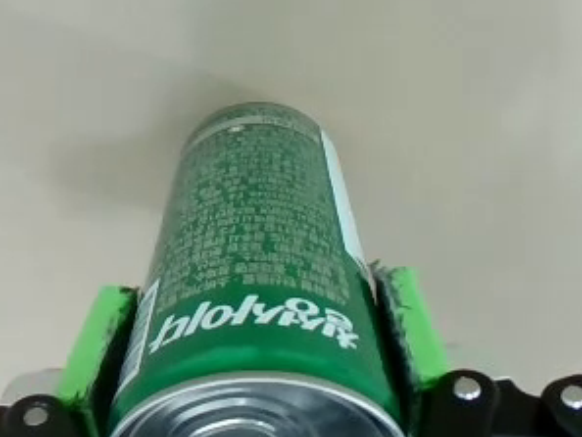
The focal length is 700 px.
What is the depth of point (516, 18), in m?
0.219
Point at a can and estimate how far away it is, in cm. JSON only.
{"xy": [259, 287], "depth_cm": 11.1}
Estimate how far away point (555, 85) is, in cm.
22.8
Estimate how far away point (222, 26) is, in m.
0.215
